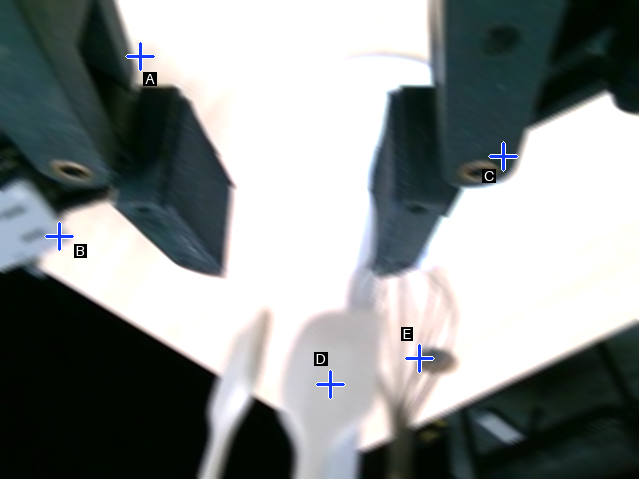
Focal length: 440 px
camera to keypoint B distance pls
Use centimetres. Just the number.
29.1
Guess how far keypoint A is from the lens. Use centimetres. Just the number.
37.0
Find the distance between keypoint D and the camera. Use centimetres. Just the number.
19.0
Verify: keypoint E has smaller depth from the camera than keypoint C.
no
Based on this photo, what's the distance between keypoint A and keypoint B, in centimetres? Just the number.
17.4
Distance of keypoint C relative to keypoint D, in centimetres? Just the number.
14.6
